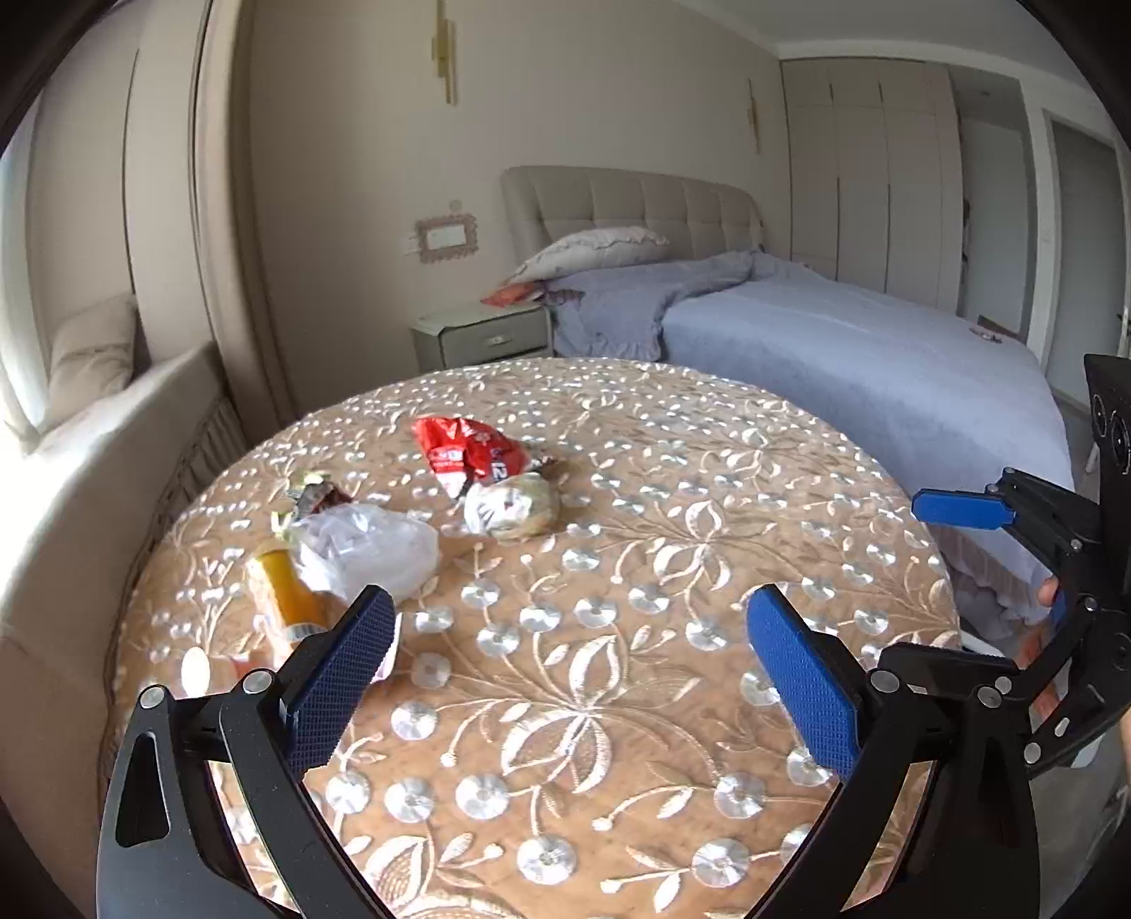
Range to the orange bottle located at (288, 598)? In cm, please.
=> It's roughly 19.8 centimeters from the lens.
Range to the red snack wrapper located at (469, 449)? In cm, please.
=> It's roughly 31.1 centimeters from the lens.
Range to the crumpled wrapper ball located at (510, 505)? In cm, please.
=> It's roughly 27.3 centimeters from the lens.
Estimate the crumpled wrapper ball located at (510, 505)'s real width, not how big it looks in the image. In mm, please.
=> I'd say 40 millimeters.
